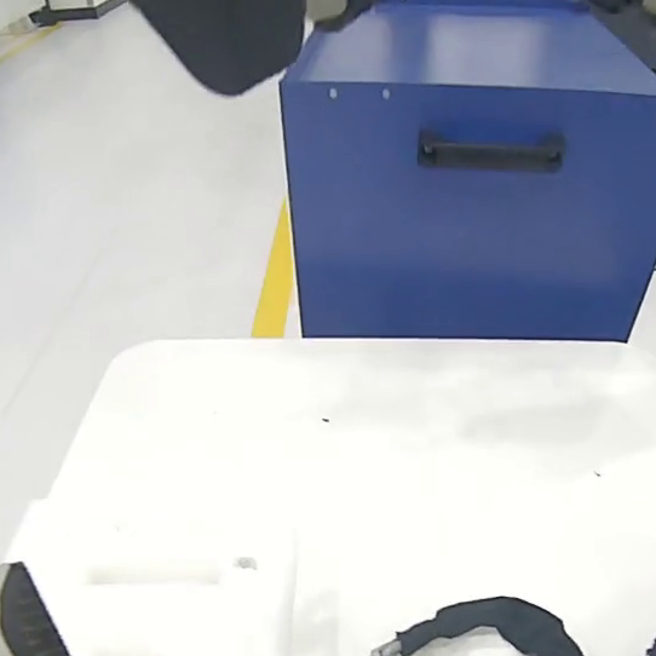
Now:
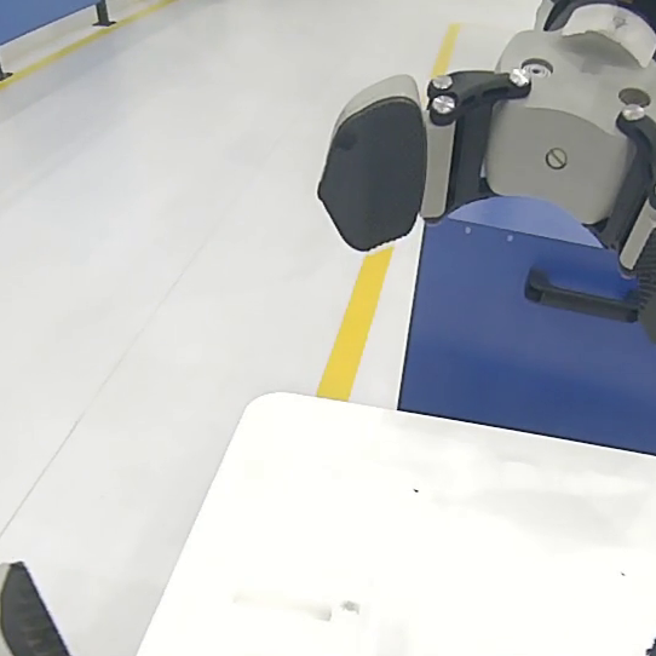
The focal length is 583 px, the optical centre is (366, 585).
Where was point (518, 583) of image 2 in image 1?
[468, 505]
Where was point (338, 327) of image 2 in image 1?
[254, 311]
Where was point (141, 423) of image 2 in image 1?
[51, 442]
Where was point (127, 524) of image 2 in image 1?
hidden
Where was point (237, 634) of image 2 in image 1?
[95, 623]
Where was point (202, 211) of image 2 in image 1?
[97, 221]
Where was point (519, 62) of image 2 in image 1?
out of view
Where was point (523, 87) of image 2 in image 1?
out of view
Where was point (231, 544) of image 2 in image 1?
[86, 512]
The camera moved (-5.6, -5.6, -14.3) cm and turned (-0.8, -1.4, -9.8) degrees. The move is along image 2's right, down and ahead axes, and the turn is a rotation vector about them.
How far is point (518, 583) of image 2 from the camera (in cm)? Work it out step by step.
Same point in image 1: (468, 505)
Lens distortion: small
Without the rotation = (468, 505) rotated by (0.8, 1.4, 9.8) degrees = (496, 516)
Shift in y = 516 - 583 = -67 px
Pixels from centre = 516 - 585 = -69 px
Depth = (focal length × move down - pixels from centre × move ahead) / shift = (583 × (-5.6) - (-69) × (-14.3)) / (-67) = (-3264.8 - 986.7) / (-67) = -4251.5 / (-67) = 63.5 cm
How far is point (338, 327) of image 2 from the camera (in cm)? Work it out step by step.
Same point in image 1: (254, 311)
Lens distortion: small
Without the rotation = (254, 311) rotated by (0.8, 1.4, 9.8) degrees = (317, 288)
Shift in y = 288 - 327 = -39 px
Pixels from centre = 288 - 585 = -297 px
Depth = (focal length × move down - pixels from centre × move ahead) / shift = (583 × (-5.6) - (-297) × (-14.3)) / (-39) = (-3264.8 - 4247.1) / (-39) = -7511.9 / (-39) = 192.6 cm
